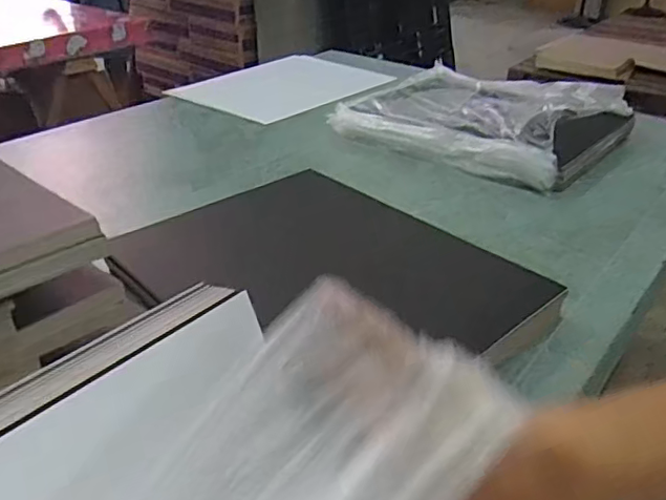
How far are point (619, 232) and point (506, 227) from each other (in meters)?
0.183

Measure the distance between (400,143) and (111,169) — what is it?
1.911 ft

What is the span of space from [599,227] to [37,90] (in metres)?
2.223

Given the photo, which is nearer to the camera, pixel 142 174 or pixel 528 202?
pixel 528 202

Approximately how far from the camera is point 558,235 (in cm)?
97.4

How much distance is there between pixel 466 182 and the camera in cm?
113.4

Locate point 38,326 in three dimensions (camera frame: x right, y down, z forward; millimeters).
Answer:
(-258, 67, 550)

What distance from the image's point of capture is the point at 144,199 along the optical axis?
1.090m

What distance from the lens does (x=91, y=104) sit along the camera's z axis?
246.3 cm

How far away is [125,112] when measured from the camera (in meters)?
1.516

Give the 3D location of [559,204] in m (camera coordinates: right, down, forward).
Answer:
(0.403, -0.081, 1.064)

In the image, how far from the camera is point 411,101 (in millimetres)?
1414

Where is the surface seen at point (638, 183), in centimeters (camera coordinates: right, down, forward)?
(56.9, -12.4, 110.7)

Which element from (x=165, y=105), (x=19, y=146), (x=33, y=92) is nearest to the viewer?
(x=19, y=146)

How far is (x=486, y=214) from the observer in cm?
104.4

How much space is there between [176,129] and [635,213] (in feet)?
3.244

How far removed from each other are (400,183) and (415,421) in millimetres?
909

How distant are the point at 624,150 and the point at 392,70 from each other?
0.809m

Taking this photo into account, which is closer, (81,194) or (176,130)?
(81,194)

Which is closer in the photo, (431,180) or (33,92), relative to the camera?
(431,180)

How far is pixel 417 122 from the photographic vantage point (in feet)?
4.270

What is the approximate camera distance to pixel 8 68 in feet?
7.276

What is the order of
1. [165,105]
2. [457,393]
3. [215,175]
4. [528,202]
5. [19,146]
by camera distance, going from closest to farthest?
[457,393]
[528,202]
[215,175]
[19,146]
[165,105]
